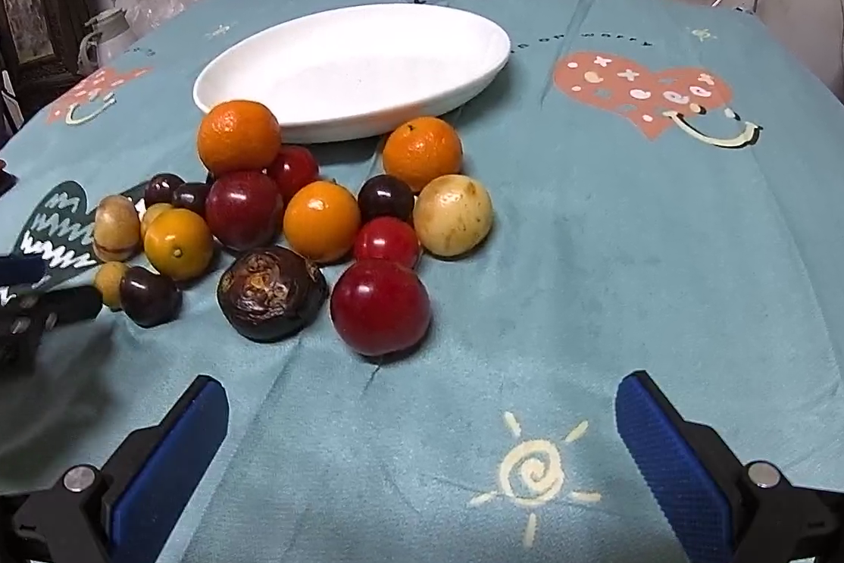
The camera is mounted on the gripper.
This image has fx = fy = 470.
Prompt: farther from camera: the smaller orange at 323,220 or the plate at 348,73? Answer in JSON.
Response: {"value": "plate"}

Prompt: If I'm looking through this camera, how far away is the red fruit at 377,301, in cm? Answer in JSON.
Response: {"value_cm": 17.1}

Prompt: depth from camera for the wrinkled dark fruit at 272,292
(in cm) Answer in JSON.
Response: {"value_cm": 19.1}

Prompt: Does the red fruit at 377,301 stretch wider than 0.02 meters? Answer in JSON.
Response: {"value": true}

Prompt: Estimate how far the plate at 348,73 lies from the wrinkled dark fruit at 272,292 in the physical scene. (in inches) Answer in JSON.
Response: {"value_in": 9.8}

